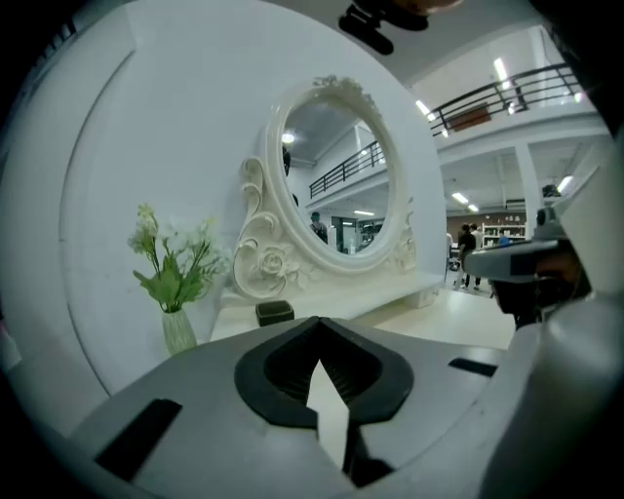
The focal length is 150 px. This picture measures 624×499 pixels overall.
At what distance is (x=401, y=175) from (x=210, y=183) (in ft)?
2.12

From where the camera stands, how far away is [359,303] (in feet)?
1.04

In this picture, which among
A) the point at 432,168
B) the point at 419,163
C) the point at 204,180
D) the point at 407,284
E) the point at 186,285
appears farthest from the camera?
the point at 432,168

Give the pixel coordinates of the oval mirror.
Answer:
(331,184)

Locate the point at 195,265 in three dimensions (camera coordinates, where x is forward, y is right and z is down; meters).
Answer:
(0.206, -0.195, 0.028)

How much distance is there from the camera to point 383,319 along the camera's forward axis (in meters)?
0.38

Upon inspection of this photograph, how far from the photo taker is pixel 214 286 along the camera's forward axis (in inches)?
11.11

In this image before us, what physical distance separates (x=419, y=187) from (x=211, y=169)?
2.715 ft

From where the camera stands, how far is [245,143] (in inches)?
12.00

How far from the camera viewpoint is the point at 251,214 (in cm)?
29.0

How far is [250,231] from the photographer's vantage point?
291 mm

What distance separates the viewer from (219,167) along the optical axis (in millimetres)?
288

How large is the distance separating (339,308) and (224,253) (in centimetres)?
24.1

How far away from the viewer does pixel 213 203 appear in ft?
0.95

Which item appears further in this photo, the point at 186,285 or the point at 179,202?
the point at 179,202

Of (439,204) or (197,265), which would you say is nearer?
(197,265)

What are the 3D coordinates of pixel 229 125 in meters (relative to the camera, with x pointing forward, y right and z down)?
(0.283, -0.215, -0.319)

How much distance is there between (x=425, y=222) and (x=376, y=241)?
36.9 centimetres
